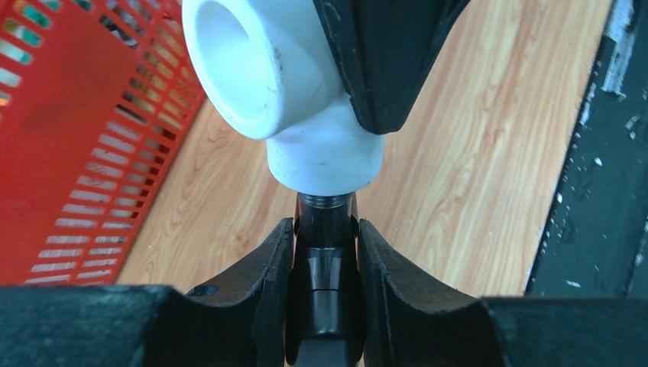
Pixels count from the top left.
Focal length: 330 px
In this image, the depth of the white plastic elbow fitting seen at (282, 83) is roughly 0.06 m.
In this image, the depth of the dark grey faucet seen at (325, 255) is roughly 0.12 m.
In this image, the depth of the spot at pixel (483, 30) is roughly 0.34 m.
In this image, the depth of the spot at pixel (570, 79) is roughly 0.30 m.
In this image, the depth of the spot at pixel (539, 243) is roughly 0.28 m.
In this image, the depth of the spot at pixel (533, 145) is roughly 0.30 m.
